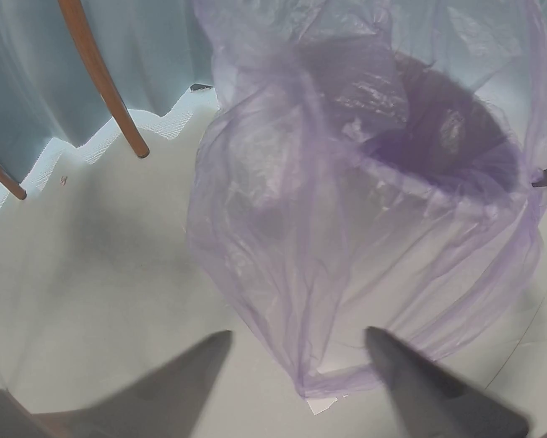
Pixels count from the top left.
The spot at (318, 420) and the spot at (116, 251): which is further from the camera?
spot at (116, 251)
Is it the spot at (131, 165) or the spot at (364, 393) that's farther from the camera?
spot at (131, 165)
What's the z-distance of the spot at (168, 348) from the camera in centimeters? Roughly is fine. Number only.
24
Less than 20 cm between the lens and the spot at (119, 248)?
No.
